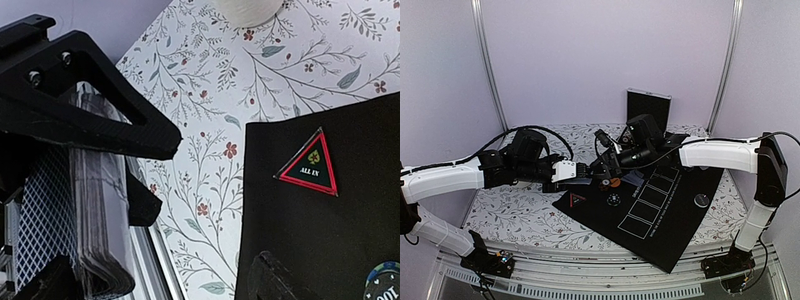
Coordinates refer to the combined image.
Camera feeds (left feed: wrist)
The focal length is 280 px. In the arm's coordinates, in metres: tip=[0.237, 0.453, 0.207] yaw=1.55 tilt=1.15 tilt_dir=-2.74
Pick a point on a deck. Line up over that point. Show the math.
Deck: pixel (100, 210)
Spot straight below the gripper: (163, 269)
Gap right in the image ≈ 0.000 m
Gap up in the image ≈ 0.017 m
Image right, in the arm's axes = (cos(yaw), sin(yaw)) = (cos(1.55), sin(1.55)) = (0.021, 1.000)
Image up, in the arm's axes = (-sin(yaw), cos(yaw)) = (-1.000, 0.021)
Move = gap right * image right + gap up * image up = 0.000 * (0.021, 1.000) + 0.017 * (-1.000, 0.021) = (-0.017, 0.000) m
New position = tip + move = (0.237, 0.453) + (-0.017, 0.000) = (0.220, 0.453) m
Length of the move = sqrt((-0.017)^2 + 0.000^2) = 0.017 m
Already lined up (within 0.02 m)? 0.017 < 0.02, so yes
